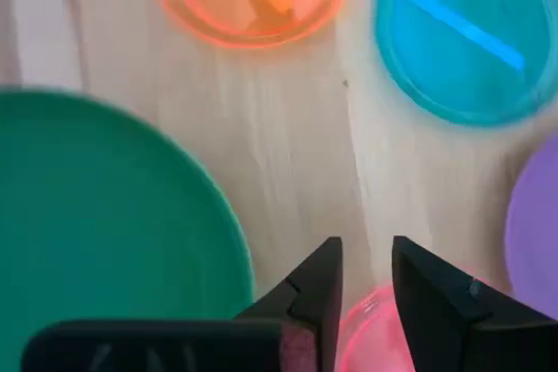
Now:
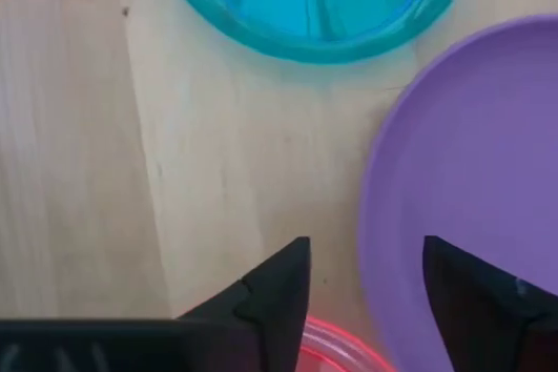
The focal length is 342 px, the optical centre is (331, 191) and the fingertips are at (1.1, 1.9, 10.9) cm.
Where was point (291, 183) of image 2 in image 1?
[449, 198]
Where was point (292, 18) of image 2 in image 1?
[457, 96]
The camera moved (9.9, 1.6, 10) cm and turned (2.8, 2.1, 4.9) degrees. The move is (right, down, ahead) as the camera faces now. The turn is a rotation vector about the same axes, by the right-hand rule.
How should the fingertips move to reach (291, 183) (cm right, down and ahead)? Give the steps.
Match in image 1: (449, 198)
Lens distortion: small
Corrected for the turn = (449, 198) rotated by (-2.8, -2.1, -4.9) degrees = (436, 205)
Parallax in x = 436 - 291 = 145 px
Pixels from centre = 436 - 331 = 105 px
Depth = (focal length × move right - pixels from centre × move ahead) / parallax = (342 × 9.9 - 105 × 10) / 145 = (3385.8 - 1050) / 145 = 2335.8 / 145 = 16.1 cm
Right of the camera = (x - centre x) × depth / focal length = (291 - 331) × 16.1 / 342 = -1.9 cm
Down from the camera = (y - centre y) × depth / focal length = (183 - 191) × 16.1 / 342 = -0.4 cm
Offset = (right, down, depth) - fingertips = (-1.9, -0.4, 16.1) - (1.1, 1.9, 10.9) = (-3.0, -2.3, 5.2) cm
Between the fingers? no
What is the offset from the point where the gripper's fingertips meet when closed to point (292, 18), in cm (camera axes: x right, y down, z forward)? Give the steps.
Match in image 1: (457, 96)
Lens distortion: small
Corrected for the turn = (457, 96) rotated by (-2.8, -2.1, -4.9) degrees = (434, 105)
Parallax in x = 434 - 292 = 142 px
Pixels from centre = 434 - 331 = 103 px
Depth = (focal length × move right - pixels from centre × move ahead) / parallax = (342 × 9.9 - 103 × 10) / 142 = (3385.8 - 1030) / 142 = 2355.8 / 142 = 16.6 cm
Right of the camera = (x - centre x) × depth / focal length = (292 - 331) × 16.6 / 342 = -1.9 cm
Down from the camera = (y - centre y) × depth / focal length = (18 - 191) × 16.6 / 342 = -8.4 cm
Offset = (right, down, depth) - fingertips = (-1.9, -8.4, 16.6) - (1.1, 1.9, 10.9) = (-3.0, -10.3, 5.7) cm
Between the fingers? no
